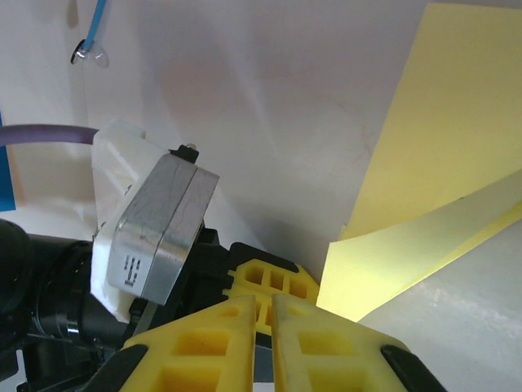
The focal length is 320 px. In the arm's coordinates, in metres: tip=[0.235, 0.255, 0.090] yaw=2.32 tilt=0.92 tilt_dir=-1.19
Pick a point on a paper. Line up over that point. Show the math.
Paper: pixel (450, 140)
Going straight down, the gripper lands at: (401, 252)
Offset right in the picture ≈ 0.016 m
Offset up in the picture ≈ 0.049 m
Picture right, in the arm's axes = (cos(yaw), sin(yaw)) = (cos(2.32), sin(2.32)) = (-0.681, 0.732)
Picture up, in the arm's axes = (-sin(yaw), cos(yaw)) = (-0.732, -0.681)
Move = offset right × picture right + offset up × picture up = 0.016 × (-0.681, 0.732) + 0.049 × (-0.732, -0.681) = (-0.047, -0.022) m
Target = tip + move = (0.235, 0.255) + (-0.047, -0.022) = (0.188, 0.233) m
Length of the move = √((-0.047)² + (-0.022)²) = 0.052 m
Lined up to begin with (within 0.02 m)? 0.052 ≥ 0.02, so no
